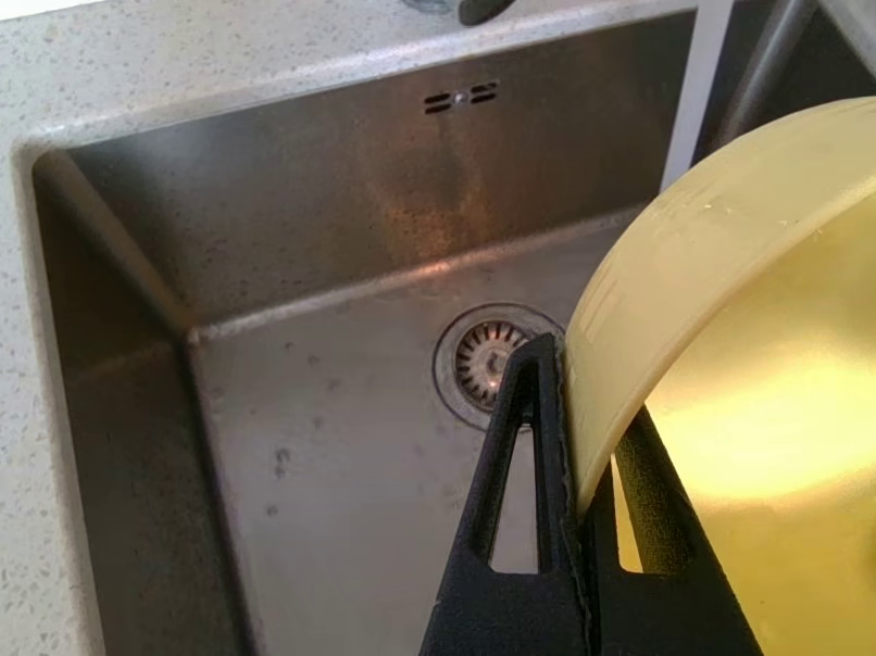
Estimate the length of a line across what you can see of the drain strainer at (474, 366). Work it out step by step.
True span ≈ 10.6 cm
Edge pixels: (445, 403), (524, 306)
Span in pixels = √((524 - 445)² + (403 - 306)²) = 125 px
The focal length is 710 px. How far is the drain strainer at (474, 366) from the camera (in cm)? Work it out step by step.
Depth = focal length · true span / span in pixels = 710 · 10.6 / 125 = 60.2 cm
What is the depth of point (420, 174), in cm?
49.4
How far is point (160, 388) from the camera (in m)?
0.460
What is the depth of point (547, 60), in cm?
44.5
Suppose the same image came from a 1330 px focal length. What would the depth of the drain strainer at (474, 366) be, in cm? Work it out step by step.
Depth = focal length · true span / span in pixels = 1330 · 10.6 / 125 = 112.8 cm
